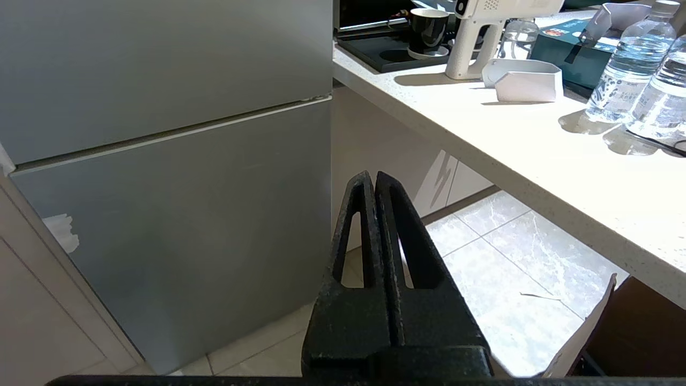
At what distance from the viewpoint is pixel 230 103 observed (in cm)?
69.8

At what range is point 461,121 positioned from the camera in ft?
2.046

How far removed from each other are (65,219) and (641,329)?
143.3 centimetres

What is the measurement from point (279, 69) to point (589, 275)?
58.53 inches

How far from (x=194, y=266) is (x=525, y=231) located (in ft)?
4.658

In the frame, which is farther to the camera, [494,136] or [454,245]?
[454,245]

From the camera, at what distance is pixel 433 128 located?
0.618 m

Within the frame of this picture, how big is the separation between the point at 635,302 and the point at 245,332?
1.174 m

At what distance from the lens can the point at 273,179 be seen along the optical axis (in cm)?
86.6

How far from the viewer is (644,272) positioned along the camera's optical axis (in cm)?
39.3

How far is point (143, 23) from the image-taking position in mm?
547

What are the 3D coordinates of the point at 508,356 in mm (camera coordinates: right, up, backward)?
(561, -562, -1178)

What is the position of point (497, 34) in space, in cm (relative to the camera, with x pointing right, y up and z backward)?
(33.7, 35.0, -76.0)

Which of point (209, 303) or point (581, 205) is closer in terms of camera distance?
point (581, 205)

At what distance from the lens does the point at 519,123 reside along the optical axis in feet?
2.043

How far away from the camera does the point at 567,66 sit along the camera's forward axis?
30.05 inches

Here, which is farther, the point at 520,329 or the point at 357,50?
the point at 520,329
